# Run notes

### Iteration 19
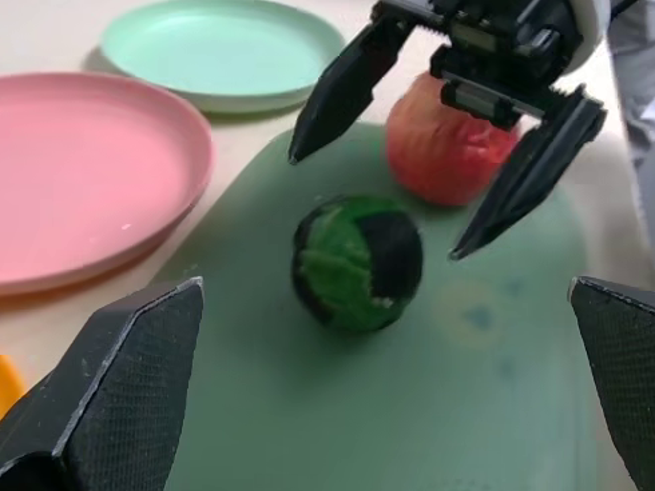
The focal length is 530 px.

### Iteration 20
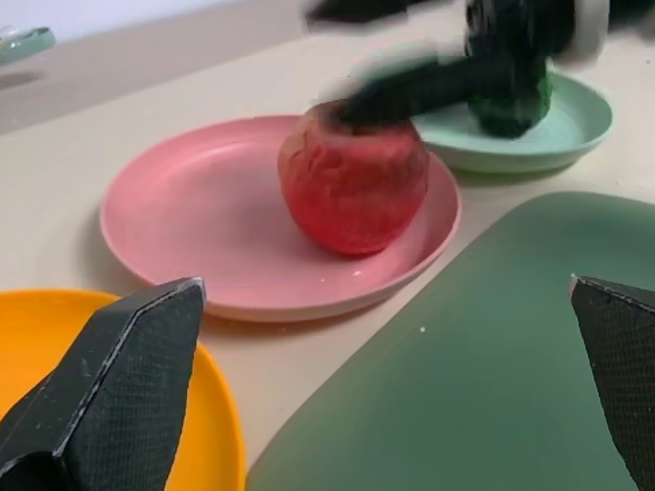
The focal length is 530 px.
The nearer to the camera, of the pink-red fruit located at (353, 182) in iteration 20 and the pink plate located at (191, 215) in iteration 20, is the pink-red fruit.
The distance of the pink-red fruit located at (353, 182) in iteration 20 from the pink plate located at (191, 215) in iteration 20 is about 4 in.
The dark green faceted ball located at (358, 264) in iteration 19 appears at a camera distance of 8 in.
